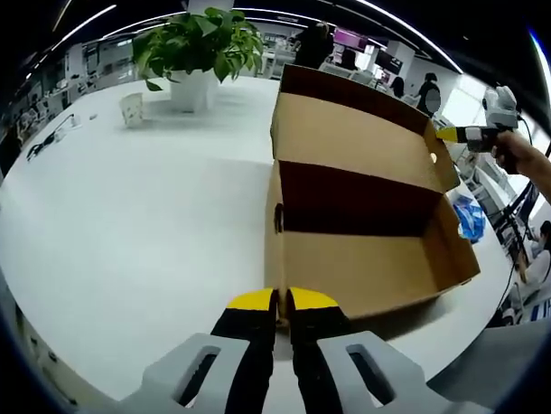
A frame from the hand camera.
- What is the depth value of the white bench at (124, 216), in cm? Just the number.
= 21.1
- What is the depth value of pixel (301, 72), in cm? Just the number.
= 22.4
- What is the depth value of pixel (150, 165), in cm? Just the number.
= 28.6
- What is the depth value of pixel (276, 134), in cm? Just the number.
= 19.5
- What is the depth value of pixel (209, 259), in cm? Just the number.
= 20.3
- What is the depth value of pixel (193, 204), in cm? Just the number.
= 25.0
